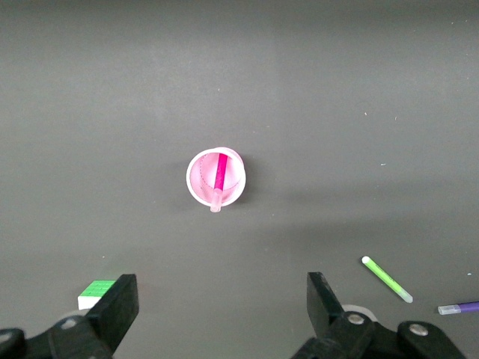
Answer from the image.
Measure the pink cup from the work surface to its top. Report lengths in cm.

9.2 centimeters.

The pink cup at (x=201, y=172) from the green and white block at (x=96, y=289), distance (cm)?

30.4 centimeters.

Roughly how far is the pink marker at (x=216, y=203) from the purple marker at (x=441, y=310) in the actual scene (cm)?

50.8 centimeters.

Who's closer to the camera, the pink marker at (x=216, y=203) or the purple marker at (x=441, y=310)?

The pink marker.

